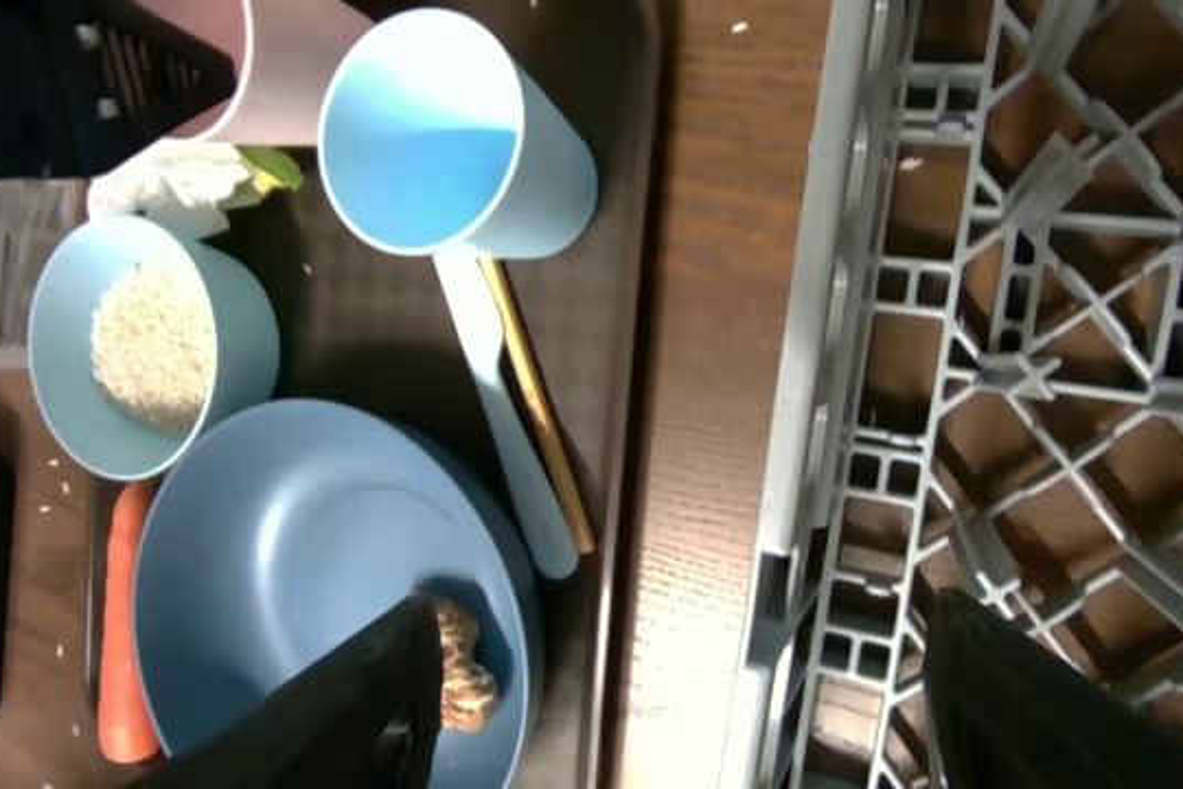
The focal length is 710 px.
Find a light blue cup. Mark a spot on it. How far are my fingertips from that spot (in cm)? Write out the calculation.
Where the fingertips would meet: pixel (677, 652), depth: about 9.5 cm
Light blue cup: pixel (123, 450), depth: about 34.1 cm
Forward = object depth - fingertip depth = 34.1 - 9.5 = 24.6 cm
Right of the fingertips: about -26.9 cm
Down from the fingertips: about -0.6 cm
Distance = sqrt(forward^2 + right^2 + down^2) = sqrt(24.6^2 + (-26.9)^2 + (-0.6)^2) = 36.5 cm
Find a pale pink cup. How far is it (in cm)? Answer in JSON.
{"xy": [283, 40], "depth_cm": 24.5}
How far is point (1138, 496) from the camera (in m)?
0.240
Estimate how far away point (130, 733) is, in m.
0.355
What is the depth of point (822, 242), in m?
0.175
